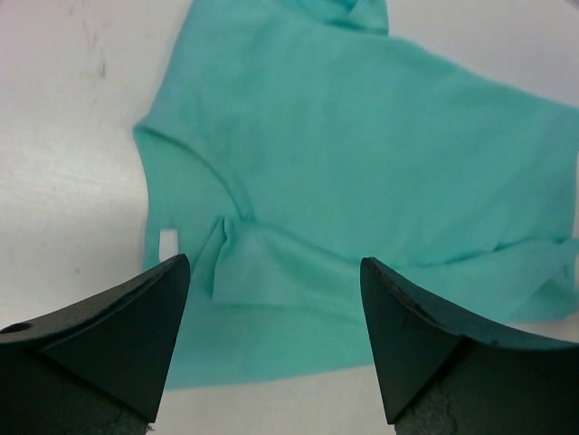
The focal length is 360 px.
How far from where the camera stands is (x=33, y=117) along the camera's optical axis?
243 mm

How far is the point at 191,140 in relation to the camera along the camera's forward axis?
28.0 centimetres

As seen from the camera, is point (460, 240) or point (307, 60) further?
point (460, 240)

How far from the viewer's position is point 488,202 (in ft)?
1.409

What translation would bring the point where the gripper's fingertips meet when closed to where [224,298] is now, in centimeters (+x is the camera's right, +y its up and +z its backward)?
(-4.4, -4.3, -13.1)

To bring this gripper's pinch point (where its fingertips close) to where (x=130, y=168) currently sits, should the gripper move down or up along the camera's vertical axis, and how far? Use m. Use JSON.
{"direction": "up", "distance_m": 0.058}

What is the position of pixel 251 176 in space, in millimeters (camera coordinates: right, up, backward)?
(-30, 39, -305)

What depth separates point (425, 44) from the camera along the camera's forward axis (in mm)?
386

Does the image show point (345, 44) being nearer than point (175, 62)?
No

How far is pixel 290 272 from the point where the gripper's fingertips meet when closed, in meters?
0.160

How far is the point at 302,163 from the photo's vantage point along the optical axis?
324mm

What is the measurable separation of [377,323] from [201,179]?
8.20 inches

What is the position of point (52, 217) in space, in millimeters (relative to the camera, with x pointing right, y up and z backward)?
(-167, 3, -250)

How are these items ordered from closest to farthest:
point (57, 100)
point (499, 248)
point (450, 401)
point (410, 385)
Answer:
1. point (450, 401)
2. point (410, 385)
3. point (57, 100)
4. point (499, 248)

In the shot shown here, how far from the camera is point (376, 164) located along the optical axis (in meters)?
0.358

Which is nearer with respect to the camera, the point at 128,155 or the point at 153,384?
the point at 153,384

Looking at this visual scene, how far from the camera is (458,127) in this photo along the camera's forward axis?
0.407 m

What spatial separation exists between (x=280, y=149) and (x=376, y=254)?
0.143 metres

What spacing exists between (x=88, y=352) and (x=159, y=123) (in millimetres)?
226

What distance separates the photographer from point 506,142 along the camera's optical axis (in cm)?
44.1

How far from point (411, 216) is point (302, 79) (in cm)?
18.0

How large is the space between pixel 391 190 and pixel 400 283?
0.272 metres

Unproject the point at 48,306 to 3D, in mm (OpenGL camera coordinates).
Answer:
(-170, -61, -251)

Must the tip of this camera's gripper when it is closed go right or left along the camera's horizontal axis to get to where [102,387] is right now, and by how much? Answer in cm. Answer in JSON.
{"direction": "left", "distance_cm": 3.7}

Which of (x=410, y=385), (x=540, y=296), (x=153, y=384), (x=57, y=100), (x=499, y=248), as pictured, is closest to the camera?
(x=410, y=385)

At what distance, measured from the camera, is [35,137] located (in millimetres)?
244

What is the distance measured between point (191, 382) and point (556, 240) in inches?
20.22
